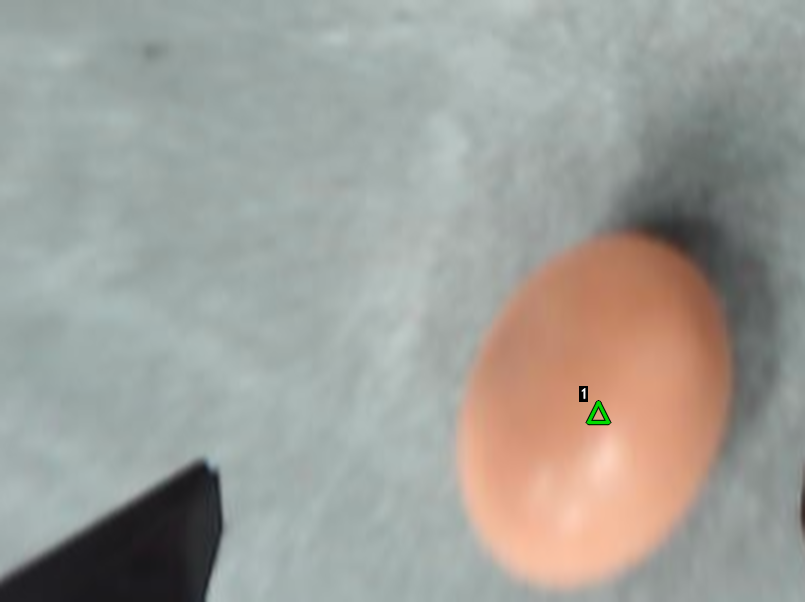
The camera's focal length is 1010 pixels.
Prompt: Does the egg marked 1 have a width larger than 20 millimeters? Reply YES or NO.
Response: YES

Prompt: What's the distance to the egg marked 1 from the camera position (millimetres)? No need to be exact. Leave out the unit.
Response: 157

